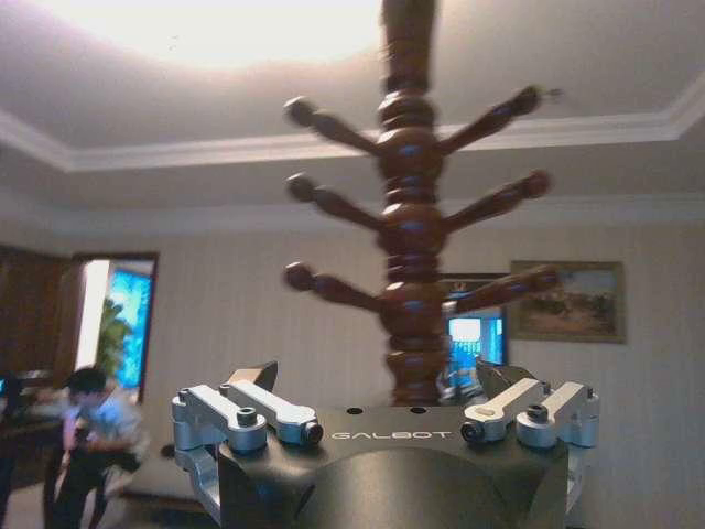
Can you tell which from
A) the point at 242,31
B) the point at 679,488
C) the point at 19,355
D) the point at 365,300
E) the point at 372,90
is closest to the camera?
the point at 365,300

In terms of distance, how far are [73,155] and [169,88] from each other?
52.79 inches

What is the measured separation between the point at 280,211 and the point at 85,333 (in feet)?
7.362

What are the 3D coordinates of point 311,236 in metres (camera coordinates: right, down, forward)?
(-0.382, -0.297, 3.818)

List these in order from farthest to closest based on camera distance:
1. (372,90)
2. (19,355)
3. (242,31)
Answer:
(19,355)
(372,90)
(242,31)

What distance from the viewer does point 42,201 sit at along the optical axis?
3974 millimetres

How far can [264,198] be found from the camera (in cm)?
373.9

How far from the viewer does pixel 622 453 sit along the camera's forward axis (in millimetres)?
3076

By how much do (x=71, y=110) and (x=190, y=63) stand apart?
1024 millimetres

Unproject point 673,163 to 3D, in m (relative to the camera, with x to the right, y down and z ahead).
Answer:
(2.040, -0.682, 2.756)

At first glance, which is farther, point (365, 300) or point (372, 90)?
point (372, 90)

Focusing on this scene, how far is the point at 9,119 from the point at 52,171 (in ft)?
1.978

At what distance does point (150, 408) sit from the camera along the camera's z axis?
377.3cm

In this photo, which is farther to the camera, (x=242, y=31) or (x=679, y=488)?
(x=679, y=488)

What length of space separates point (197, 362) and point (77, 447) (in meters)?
1.247

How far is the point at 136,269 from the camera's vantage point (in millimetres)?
4127

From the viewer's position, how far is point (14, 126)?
9.025 feet

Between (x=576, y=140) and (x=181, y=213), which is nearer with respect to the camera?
(x=576, y=140)

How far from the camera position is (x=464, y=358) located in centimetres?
336.4

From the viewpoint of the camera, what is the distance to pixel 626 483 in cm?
303.8

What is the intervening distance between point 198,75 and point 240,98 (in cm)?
26.0

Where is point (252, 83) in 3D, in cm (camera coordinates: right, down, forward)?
(-53.6, -98.4, 227.4)

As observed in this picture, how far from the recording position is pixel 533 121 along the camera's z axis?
99.98 inches
